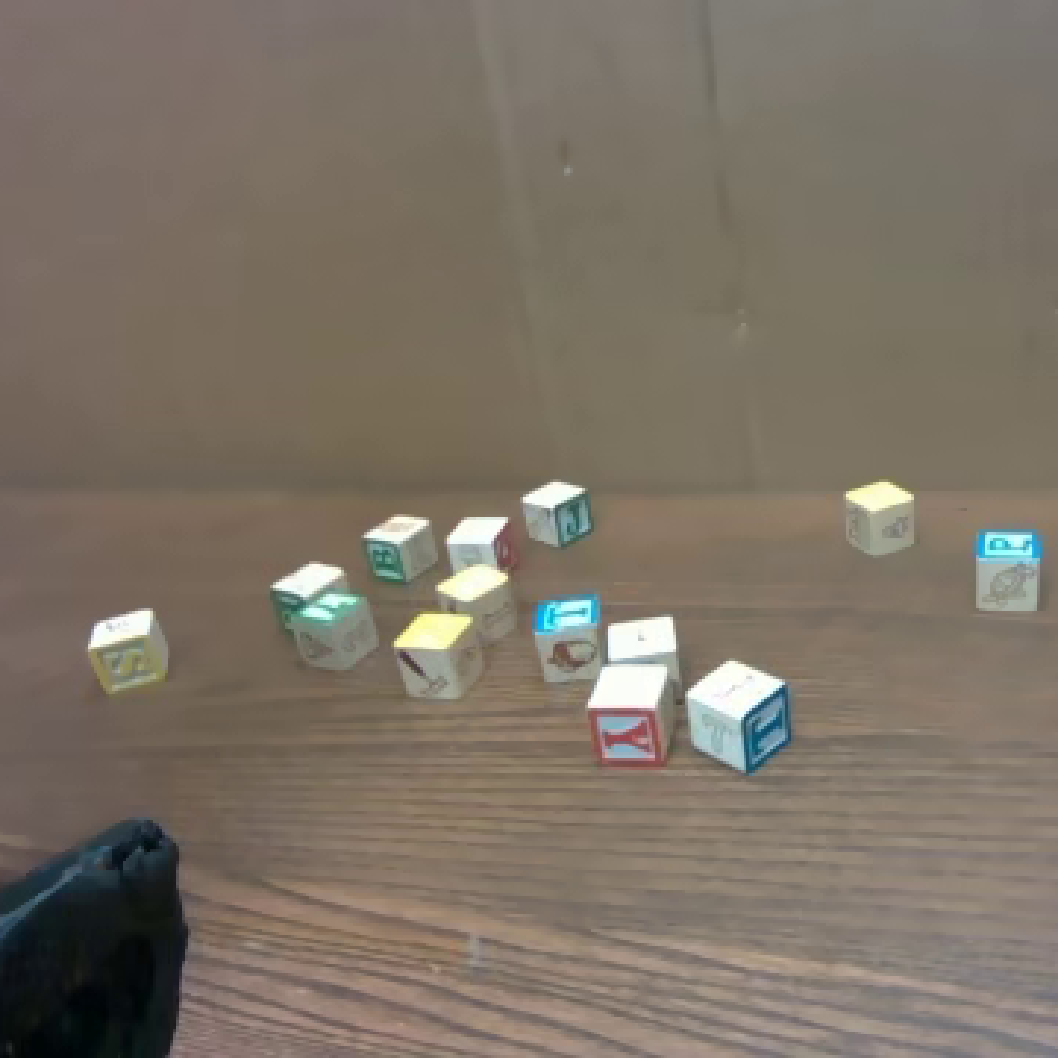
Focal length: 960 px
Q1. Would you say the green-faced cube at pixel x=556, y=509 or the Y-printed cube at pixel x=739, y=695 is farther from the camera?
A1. green-faced cube

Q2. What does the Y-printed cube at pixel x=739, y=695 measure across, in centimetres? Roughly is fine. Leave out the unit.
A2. 4

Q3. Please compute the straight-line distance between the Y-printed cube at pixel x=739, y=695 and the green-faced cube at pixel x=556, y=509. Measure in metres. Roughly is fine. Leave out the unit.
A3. 0.25

